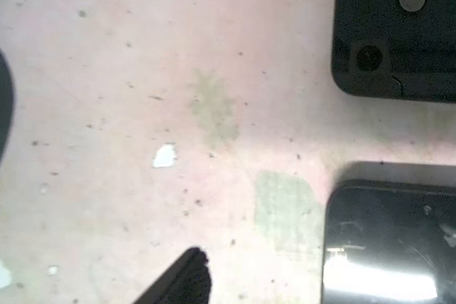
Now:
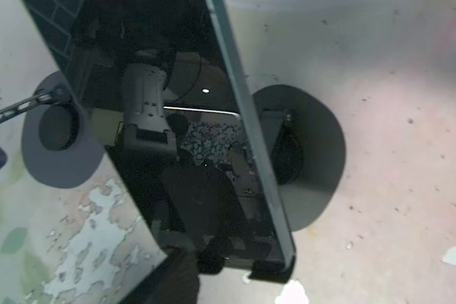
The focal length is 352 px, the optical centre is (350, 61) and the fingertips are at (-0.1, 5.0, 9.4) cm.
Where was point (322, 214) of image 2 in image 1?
[1, 162]
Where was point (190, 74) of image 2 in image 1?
out of view
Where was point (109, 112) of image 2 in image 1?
out of view
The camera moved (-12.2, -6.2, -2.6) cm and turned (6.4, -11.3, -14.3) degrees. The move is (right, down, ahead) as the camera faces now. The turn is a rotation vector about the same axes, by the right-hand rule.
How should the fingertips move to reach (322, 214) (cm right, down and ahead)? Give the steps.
In image 1: (1, 162)
Lens distortion: small
Corrected for the turn = (1, 162) rotated by (-6.4, 11.3, 14.3) degrees = (96, 115)
Parallax in x = 96 - 322 = -226 px
Pixels from centre = 96 - 350 = -254 px
Depth = (focal length × move right - pixels from centre × move ahead) / parallax = (352 × (-12.2) - (-254) × (-2.6)) / (-226) = (-4294.4 - 660.4) / (-226) = -4954.8 / (-226) = 21.9 cm
Right of the camera ≈ -1.8 cm
Down from the camera ≈ 8.9 cm
Offset = (right, down, depth) - fingertips = (-1.8, 8.9, 21.9) - (-0.1, 5.0, 9.4) = (-1.7, 3.9, 12.5) cm
Is that point where the fingertips would close? no
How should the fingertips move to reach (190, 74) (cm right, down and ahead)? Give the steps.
In image 1: out of view, so can't triangulate
Depth ≈ 11.9 cm
Right of the camera = (x - centre x) × depth / focal length = (190 - 350) × 11.9 / 352 = -5.4 cm
Down from the camera = (y - centre y) × depth / focal length = (74 - 61) × 11.9 / 352 = 0.4 cm
Offset = (right, down, depth) - fingertips = (-5.4, 0.4, 11.9) - (-0.1, 5.0, 9.4) = (-5.3, -4.6, 2.5) cm
Is that point where the fingertips would close? no
